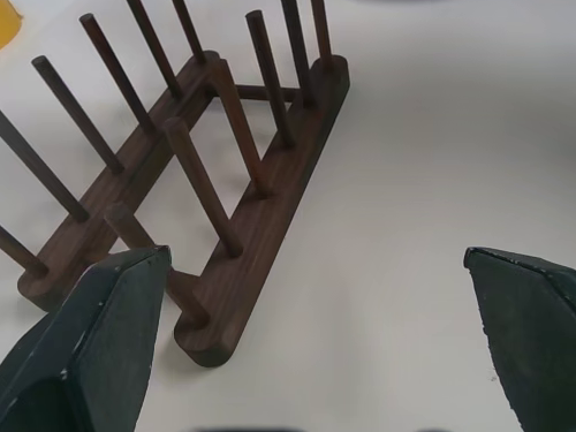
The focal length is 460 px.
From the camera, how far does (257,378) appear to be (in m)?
0.17

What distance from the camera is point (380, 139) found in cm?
24.2

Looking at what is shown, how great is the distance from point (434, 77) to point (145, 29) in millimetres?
163

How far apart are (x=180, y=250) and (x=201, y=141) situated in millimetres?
78

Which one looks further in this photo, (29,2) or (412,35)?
(29,2)

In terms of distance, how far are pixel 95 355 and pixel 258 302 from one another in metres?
0.13

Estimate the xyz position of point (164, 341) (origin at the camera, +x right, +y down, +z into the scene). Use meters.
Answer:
(-0.053, 0.054, 0.193)

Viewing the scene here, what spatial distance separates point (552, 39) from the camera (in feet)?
0.87

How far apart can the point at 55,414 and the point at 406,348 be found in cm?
13.6

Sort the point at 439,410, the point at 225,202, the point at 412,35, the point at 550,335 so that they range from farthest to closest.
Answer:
1. the point at 412,35
2. the point at 225,202
3. the point at 439,410
4. the point at 550,335

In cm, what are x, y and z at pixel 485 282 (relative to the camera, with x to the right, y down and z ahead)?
(4.3, 1.5, 9.9)

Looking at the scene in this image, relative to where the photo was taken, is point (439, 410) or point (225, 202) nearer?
point (439, 410)

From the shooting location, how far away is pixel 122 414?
7.4cm

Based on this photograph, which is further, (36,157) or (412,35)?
(412,35)

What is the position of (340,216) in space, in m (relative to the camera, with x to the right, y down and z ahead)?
(0.024, 0.000, 0.216)

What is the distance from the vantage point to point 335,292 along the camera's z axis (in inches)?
7.55

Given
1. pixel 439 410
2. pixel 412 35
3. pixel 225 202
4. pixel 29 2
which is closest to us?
pixel 439 410

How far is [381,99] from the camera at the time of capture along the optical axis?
26.2 cm

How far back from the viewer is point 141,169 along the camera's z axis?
0.25 metres

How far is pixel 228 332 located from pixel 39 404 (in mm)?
120

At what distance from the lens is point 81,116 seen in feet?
0.69

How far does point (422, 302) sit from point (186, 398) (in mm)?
100

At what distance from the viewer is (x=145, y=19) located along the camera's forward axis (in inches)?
9.48
